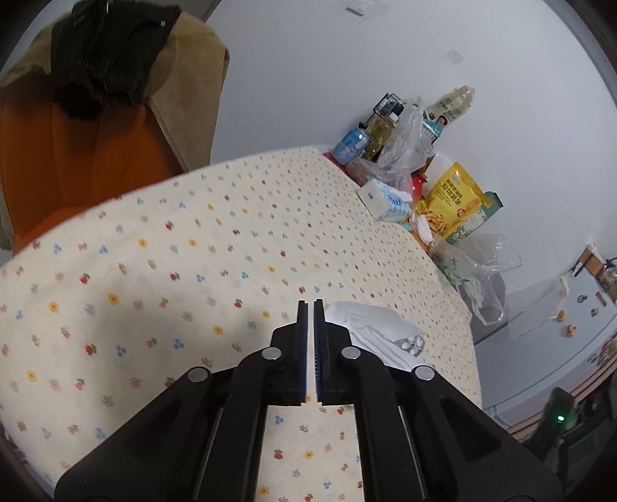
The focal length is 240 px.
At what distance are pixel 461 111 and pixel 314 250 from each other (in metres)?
0.87

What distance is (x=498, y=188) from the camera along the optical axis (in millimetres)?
799

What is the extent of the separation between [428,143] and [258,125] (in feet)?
2.69

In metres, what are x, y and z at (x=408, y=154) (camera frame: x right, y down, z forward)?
(0.297, -0.275, 0.621)

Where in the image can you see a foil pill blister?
(411, 344)

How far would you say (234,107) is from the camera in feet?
3.47

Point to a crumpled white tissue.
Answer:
(366, 321)

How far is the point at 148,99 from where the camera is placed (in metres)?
0.29

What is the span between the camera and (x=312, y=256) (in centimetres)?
28.4

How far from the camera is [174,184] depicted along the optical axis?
0.667 ft

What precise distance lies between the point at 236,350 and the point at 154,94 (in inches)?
16.97

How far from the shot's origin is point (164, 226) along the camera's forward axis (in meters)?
0.17

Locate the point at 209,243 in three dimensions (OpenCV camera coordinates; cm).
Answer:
(-8.9, -0.4, 20.0)

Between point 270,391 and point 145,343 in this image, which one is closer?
point 270,391

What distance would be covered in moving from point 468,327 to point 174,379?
69.3cm

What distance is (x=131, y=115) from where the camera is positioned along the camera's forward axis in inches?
11.57

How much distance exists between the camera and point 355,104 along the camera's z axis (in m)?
0.88

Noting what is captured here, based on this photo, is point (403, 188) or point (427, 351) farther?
point (403, 188)

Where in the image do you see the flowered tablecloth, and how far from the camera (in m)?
(174, 251), 0.170 m

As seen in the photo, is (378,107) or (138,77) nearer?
(138,77)
